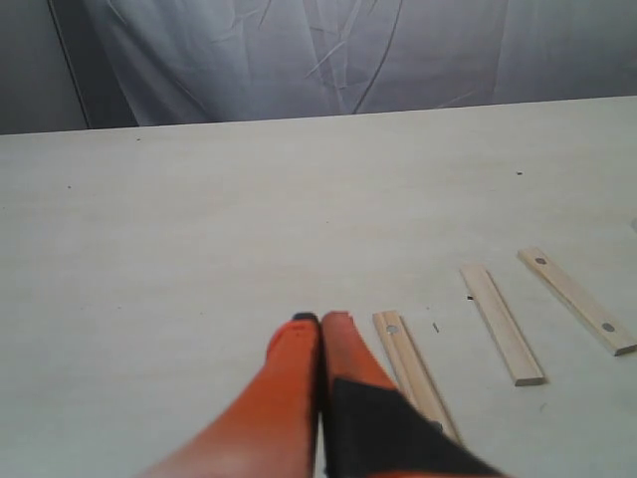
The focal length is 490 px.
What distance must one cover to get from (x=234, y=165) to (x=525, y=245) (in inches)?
12.33

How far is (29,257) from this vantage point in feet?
1.40

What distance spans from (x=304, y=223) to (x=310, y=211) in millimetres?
20

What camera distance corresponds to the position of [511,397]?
30.5 cm

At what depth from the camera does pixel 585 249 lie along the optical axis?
1.381 feet

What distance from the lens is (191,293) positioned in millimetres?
386

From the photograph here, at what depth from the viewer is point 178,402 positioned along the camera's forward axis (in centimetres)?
30.7

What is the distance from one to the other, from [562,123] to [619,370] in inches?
15.61

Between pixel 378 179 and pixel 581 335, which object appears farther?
pixel 378 179

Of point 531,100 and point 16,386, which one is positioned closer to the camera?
point 16,386

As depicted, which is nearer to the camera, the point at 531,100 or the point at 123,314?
the point at 123,314

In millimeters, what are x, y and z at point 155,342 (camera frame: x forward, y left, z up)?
(348, 114, -88)

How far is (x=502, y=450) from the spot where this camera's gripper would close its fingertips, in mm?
212

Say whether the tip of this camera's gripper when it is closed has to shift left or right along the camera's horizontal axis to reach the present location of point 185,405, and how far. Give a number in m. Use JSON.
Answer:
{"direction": "left", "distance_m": 0.083}

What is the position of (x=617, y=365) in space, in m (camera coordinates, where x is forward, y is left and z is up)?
(0.322, -0.196, -0.097)

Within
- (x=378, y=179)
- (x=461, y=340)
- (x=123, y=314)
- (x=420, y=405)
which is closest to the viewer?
(x=420, y=405)

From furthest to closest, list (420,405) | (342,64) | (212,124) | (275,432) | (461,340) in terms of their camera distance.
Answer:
(342,64) → (212,124) → (461,340) → (420,405) → (275,432)

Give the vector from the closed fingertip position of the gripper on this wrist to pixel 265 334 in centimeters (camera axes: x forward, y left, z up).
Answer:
(23.1, 3.9, -5.2)

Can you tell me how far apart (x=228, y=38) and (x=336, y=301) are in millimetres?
507

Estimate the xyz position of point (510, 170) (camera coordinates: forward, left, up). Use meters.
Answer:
(0.533, -0.209, 0.050)

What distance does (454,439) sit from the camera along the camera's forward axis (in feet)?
0.92

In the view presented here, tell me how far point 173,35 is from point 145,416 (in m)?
0.60

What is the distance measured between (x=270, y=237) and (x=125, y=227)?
13.7 cm

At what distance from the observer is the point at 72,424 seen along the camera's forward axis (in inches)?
11.68

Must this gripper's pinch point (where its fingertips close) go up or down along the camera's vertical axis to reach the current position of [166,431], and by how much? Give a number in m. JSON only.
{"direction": "down", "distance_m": 0.095}

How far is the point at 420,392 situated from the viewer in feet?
1.00

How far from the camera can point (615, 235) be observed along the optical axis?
436mm
